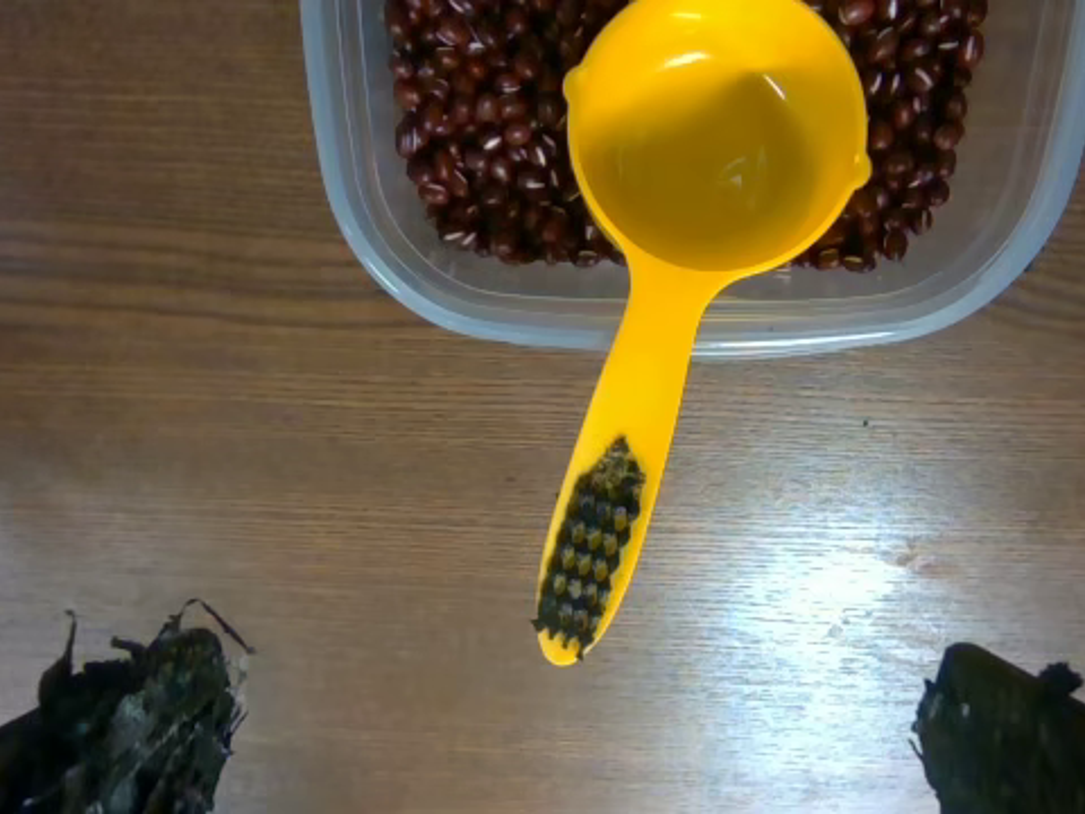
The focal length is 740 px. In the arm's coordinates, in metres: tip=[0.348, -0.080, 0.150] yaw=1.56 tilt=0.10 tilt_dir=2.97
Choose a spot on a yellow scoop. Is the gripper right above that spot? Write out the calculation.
Yellow scoop: pixel (715, 91)
Where the gripper would land: (582, 463)
Gap right in the image ≈ 0.029 m
Gap up in the image ≈ 0.077 m
Image right, in the arm's axes = (cos(yaw), sin(yaw)) = (cos(1.56), sin(1.56)) = (0.011, 1.000)
Image up, in the arm's axes = (-sin(yaw), cos(yaw)) = (-1.000, 0.011)
Move = gap right × image right + gap up × image up = 0.029 × (0.011, 1.000) + 0.077 × (-1.000, 0.011) = (-0.077, 0.030) m
Target = tip + move = (0.348, -0.080) + (-0.077, 0.030) = (0.271, -0.050) m
Distance to move = √((-0.077)² + 0.030²) = 0.083 m
Lined up (within 0.02 m)? 0.083 ≥ 0.02, so no
